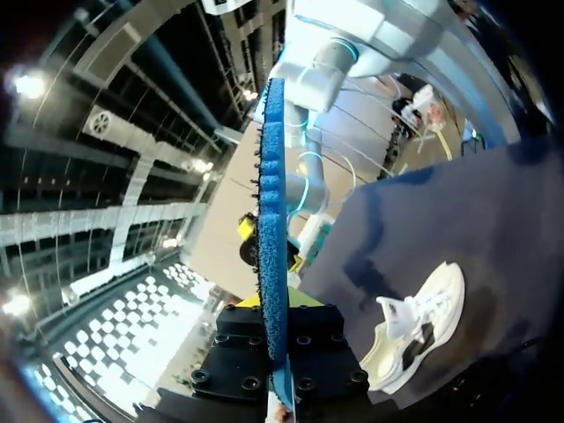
**Does point <231, 199> or point <139, 258> sit farther from the camera?**
Point <139, 258>.

**Does point <423, 214> or point <189, 350> sit farther from the camera?**
Point <189, 350>.

**Does point <348, 130> or point <204, 107> sit farther from the camera?**
Point <204, 107>.

**Give the depth of point <351, 85> relative to the camera. Use feet.**
Roughly 6.9 feet.

**dist point <348, 130> to point <423, 214>? Use feet.**
Roughly 7.3 feet.

